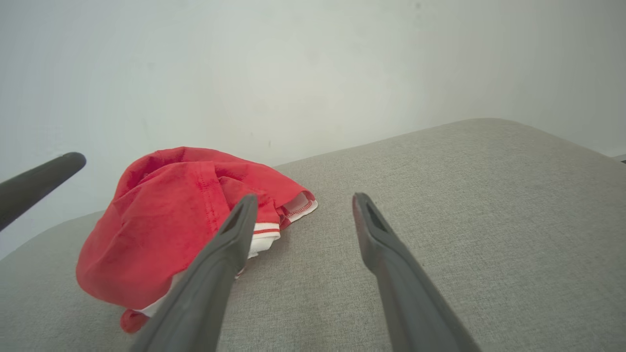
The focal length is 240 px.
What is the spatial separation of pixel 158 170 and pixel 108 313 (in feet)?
0.512

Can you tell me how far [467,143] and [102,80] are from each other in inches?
29.91

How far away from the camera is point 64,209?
695 mm

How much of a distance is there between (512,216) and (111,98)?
78.4 centimetres

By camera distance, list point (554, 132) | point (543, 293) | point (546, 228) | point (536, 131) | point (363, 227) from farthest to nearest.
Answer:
1. point (554, 132)
2. point (536, 131)
3. point (546, 228)
4. point (543, 293)
5. point (363, 227)

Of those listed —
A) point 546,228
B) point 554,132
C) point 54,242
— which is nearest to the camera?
point 546,228

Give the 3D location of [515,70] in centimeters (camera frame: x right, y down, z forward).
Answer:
(44.8, -27.8, 51.1)

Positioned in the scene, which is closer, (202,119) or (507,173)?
(507,173)

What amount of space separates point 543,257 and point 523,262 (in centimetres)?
1.6

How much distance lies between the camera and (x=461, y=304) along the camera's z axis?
0.166 meters

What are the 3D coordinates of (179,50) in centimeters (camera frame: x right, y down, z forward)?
(-29.2, -31.2, 50.1)

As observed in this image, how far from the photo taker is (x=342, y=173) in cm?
35.2

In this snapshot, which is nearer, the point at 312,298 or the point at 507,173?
the point at 312,298

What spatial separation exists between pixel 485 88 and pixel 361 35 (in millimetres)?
308

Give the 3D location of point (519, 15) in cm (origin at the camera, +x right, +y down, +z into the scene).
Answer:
(41.8, -36.7, 45.8)

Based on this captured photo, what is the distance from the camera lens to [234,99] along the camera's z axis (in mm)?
551

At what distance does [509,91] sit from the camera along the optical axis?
53.4cm

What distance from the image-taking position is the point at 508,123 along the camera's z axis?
0.394 m

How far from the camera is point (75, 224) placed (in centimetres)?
48.1

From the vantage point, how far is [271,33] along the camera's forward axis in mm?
488

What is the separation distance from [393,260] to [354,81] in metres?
0.536

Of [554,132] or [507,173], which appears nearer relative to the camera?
[507,173]

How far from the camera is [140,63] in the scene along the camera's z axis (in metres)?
0.512
